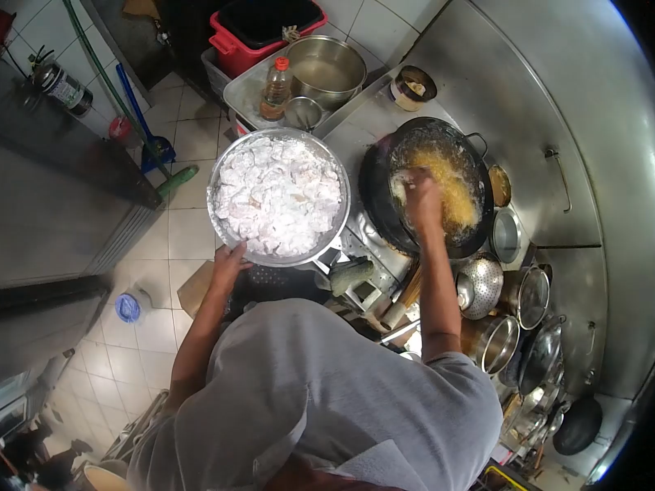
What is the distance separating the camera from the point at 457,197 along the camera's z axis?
0.718 metres

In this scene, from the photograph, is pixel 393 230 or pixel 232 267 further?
pixel 393 230

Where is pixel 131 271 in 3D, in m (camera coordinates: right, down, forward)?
(-1.139, 0.173, 1.144)

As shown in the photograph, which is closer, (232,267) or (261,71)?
(232,267)

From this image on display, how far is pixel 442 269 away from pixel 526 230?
982 mm

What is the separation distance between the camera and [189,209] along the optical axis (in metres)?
1.328

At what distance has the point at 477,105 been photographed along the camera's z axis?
2.460ft

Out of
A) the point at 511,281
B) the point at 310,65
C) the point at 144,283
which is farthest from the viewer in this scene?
the point at 144,283

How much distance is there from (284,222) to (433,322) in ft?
1.293

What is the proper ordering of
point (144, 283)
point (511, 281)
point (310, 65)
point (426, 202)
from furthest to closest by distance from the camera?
point (144, 283) → point (511, 281) → point (310, 65) → point (426, 202)

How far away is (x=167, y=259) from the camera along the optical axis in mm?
1225

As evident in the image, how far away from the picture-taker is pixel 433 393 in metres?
0.223

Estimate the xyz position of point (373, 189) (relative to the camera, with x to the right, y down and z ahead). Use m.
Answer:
(0.145, -0.173, 0.761)

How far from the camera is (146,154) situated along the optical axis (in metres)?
1.104

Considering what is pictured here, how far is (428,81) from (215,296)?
39.37 inches

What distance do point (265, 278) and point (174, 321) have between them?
2.026 feet

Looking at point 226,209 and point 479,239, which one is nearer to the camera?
point 226,209

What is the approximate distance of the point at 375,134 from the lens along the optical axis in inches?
31.76

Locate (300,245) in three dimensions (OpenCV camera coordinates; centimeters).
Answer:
(-6.5, 0.0, 61.1)

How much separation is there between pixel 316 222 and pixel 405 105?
61.5 cm

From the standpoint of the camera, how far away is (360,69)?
780mm

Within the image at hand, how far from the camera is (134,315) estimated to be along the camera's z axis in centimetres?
97.5

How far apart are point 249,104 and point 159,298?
116.6 centimetres
